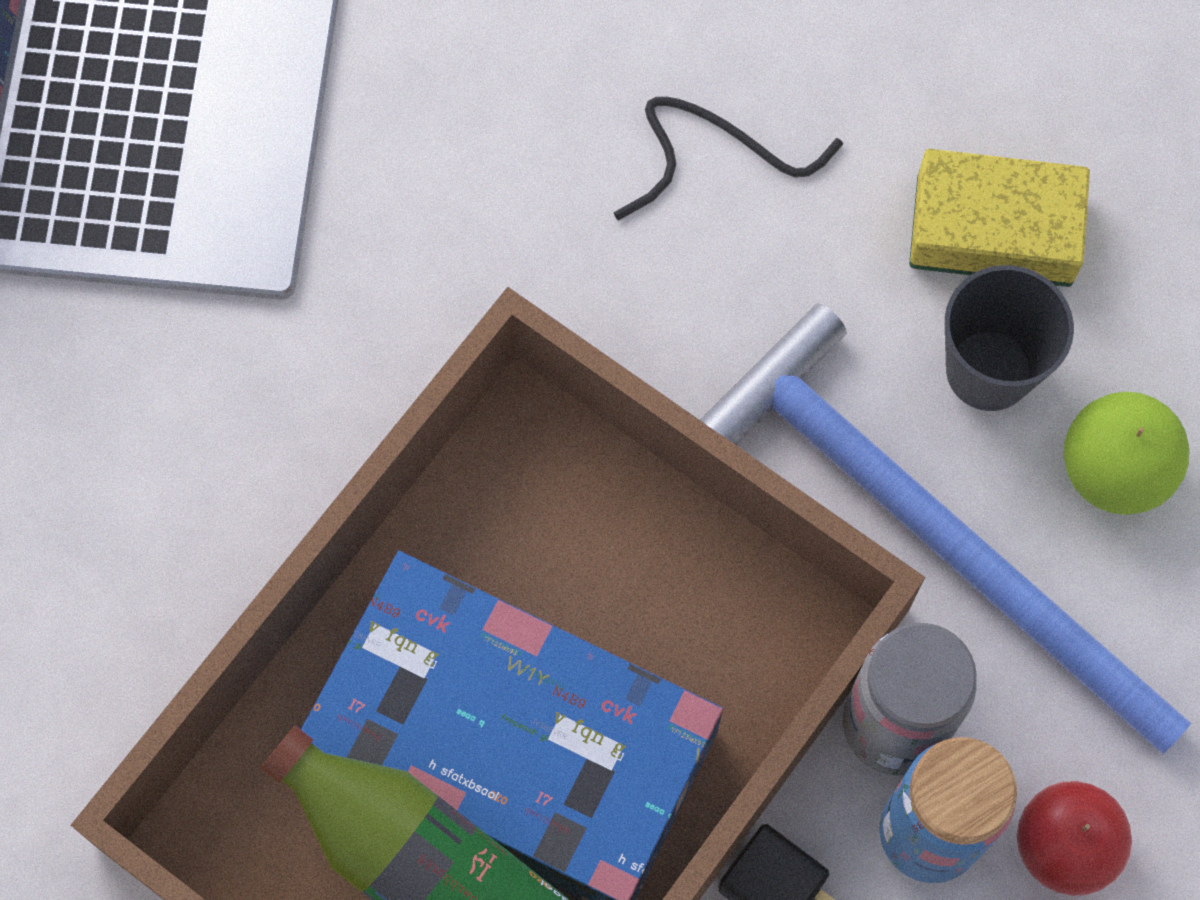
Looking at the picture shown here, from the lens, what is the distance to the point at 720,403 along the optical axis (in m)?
1.500

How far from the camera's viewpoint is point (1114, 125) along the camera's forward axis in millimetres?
1584

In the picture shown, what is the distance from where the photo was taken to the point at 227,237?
1.544 metres

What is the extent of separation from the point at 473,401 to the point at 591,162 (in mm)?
182

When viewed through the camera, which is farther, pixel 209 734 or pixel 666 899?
pixel 209 734

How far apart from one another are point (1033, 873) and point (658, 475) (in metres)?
0.325

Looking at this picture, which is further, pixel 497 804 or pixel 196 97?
pixel 196 97

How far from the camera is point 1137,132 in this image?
5.190ft

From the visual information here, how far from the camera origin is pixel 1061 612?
57.45 inches

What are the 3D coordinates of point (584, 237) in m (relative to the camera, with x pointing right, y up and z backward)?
(-0.010, 0.134, -1.558)

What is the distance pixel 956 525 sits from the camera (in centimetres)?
147.4

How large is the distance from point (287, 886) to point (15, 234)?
0.444m

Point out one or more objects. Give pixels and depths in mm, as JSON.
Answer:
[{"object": "sponge", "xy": [999, 215], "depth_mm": 1522}, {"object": "cup", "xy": [1004, 335], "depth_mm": 1533}]

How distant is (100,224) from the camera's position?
5.068 feet

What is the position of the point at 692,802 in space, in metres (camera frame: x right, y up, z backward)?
(0.054, -0.206, -1.442)

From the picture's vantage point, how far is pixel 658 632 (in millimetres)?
1474

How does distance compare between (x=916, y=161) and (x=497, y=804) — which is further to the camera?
(x=916, y=161)

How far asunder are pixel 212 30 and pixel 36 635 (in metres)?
0.407
